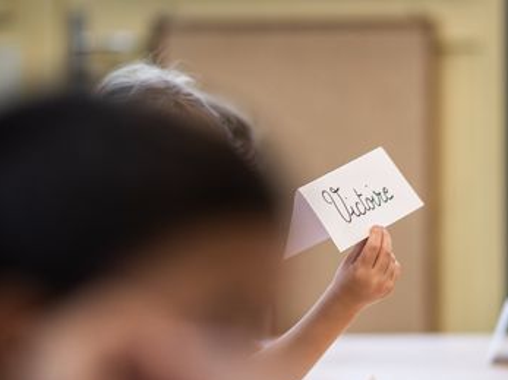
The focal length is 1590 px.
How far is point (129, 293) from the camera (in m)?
1.214
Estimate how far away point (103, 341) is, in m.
1.209
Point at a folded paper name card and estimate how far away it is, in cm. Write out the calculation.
Pixel: (350, 203)
Opposite edges: (289, 233), (403, 177)
Size in pixels = sqrt((403 - 289)**2 + (233 - 177)**2) = 127 px
True size ~ 16.9 cm
Distance from the camera = focal length * true size / size in pixels = 1590 * 16.9 / 127 = 211.6 cm
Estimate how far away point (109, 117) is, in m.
1.233
